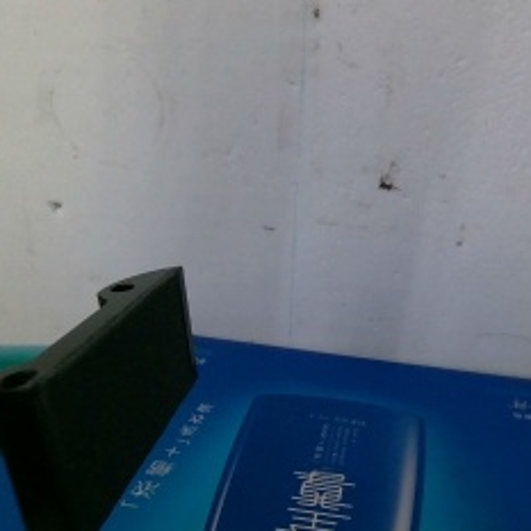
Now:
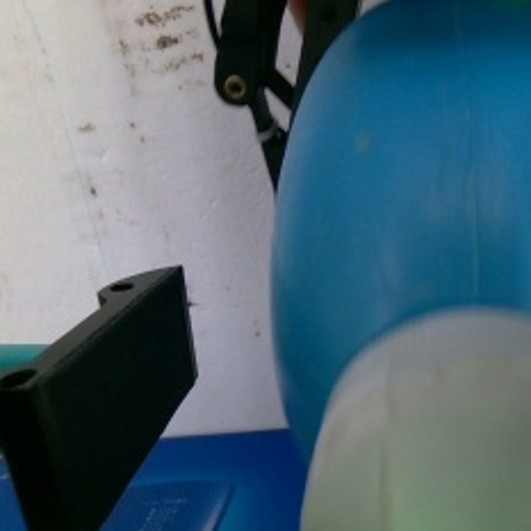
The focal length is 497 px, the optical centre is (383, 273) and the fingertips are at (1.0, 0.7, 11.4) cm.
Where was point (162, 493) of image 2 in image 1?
[329, 408]
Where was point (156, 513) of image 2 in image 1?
[330, 431]
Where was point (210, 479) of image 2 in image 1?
[383, 405]
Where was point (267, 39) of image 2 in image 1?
out of view
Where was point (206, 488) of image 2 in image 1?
[384, 415]
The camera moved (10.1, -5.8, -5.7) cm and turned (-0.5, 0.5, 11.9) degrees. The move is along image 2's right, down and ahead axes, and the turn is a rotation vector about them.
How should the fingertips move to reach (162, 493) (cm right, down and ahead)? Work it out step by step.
Same point in image 1: (329, 408)
Lens distortion: small
Corrected for the turn = (329, 408) rotated by (0.5, -0.5, -11.9) degrees = (353, 412)
Shift in x = 353 - 162 = 191 px
Pixels from centre = 353 - 383 = -30 px
Depth = (focal length × move right - pixels from centre × move ahead) / shift = (497 × 10.1 - (-30) × (-5.7)) / 191 = (5019.7 - 171) / 191 = 4848.7 / 191 = 25.4 cm
Right of the camera = (x - centre x) × depth / focal length = (162 - 383) × 25.4 / 497 = -11.3 cm
Down from the camera = (y - centre y) × depth / focal length = (493 - 273) × 25.4 / 497 = 11.2 cm
From the fingertips = (right, down, depth) - fingertips = (-11.3, 11.2, 25.4) - (1.0, 0.7, 11.4) = (-12.3, 10.5, 14.0) cm
Is that point where the fingertips would close? no
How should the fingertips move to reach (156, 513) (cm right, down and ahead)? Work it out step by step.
Same point in image 1: (330, 431)
Lens distortion: small
Corrected for the turn = (330, 431) rotated by (0.5, -0.5, -11.9) degrees = (359, 434)
Shift in x = 359 - 156 = 203 px
Pixels from centre = 359 - 383 = -24 px
Depth = (focal length × move right - pixels from centre × move ahead) / shift = (497 × 10.1 - (-24) × (-5.7)) / 203 = (5019.7 - 136.8) / 203 = 4882.9 / 203 = 24.1 cm
Right of the camera ≈ -11.1 cm
Down from the camera ≈ 11.7 cm
From the fingertips = (right, down, depth) - fingertips = (-11.1, 11.7, 24.1) - (1.0, 0.7, 11.4) = (-12.1, 11.0, 12.7) cm
Is that point where the fingertips would close? no
